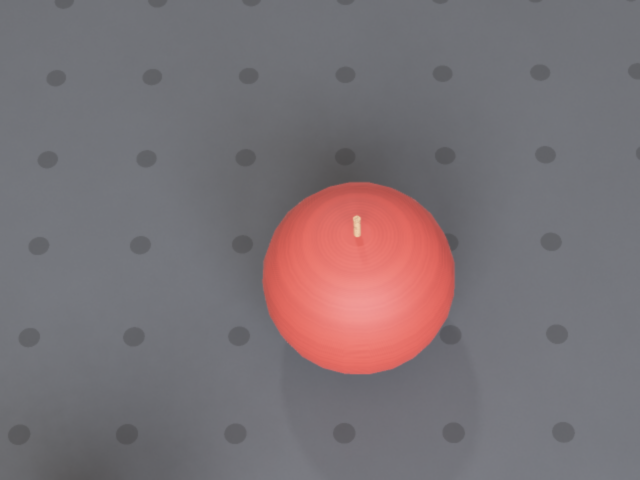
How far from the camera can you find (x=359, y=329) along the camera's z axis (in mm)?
590

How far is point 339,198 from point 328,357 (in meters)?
0.056

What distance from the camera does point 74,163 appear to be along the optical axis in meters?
0.686

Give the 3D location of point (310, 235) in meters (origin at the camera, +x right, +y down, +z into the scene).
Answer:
(-0.003, -0.002, 0.596)

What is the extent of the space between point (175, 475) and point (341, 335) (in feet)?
0.271

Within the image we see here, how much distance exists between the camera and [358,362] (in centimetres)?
60.2

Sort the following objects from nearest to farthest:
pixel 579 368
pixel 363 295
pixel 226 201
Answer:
pixel 363 295
pixel 579 368
pixel 226 201

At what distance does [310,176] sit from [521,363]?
113 millimetres

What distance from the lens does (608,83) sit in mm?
696

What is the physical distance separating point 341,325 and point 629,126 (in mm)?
167

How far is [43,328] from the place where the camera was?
0.650 m

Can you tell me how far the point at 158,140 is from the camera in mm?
690

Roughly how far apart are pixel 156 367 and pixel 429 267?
11.4 cm

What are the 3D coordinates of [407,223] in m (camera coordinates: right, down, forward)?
(0.030, -0.006, 0.598)

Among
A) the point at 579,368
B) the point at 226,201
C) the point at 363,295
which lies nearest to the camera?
the point at 363,295

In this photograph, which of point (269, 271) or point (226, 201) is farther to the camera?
point (226, 201)

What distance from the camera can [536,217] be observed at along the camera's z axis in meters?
0.666

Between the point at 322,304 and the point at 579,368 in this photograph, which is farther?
the point at 579,368

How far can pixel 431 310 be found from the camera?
0.598m

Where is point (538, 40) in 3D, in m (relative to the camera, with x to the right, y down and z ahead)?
(0.089, -0.082, 0.708)

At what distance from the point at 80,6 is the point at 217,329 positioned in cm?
16.5

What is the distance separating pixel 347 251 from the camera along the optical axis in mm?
590
